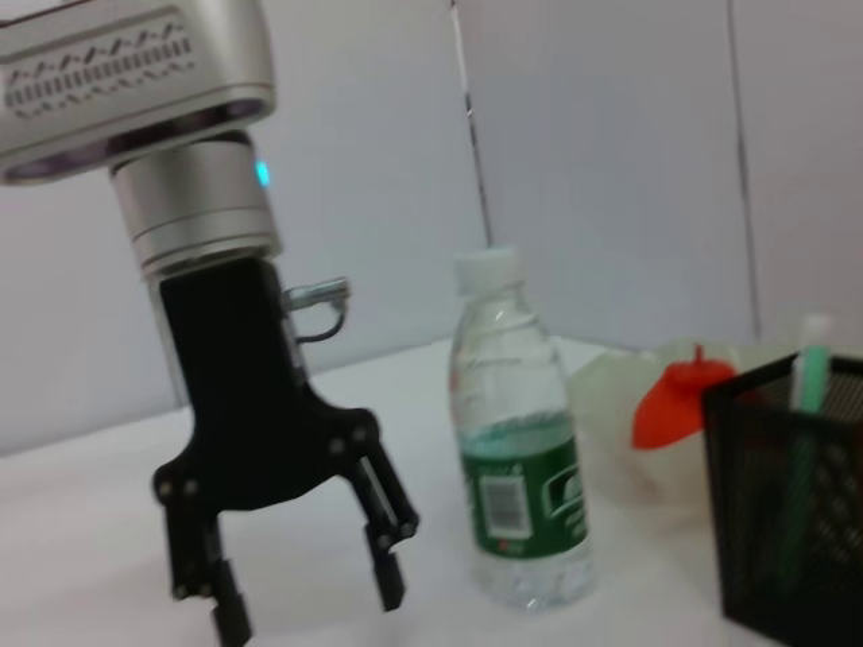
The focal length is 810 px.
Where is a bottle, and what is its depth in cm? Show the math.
Pixel: (510, 407)
Opposite edges: (485, 250), (543, 607)
Size in pixels = √((543 - 485)² + (607 - 250)²) = 362 px
Physical size ≈ 17.5 cm
Depth = focal length × physical size / size in pixels = 810 × 17.5 / 362 = 39.2 cm
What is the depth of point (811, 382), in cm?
36.6
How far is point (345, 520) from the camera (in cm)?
53.6
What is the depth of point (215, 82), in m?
0.273
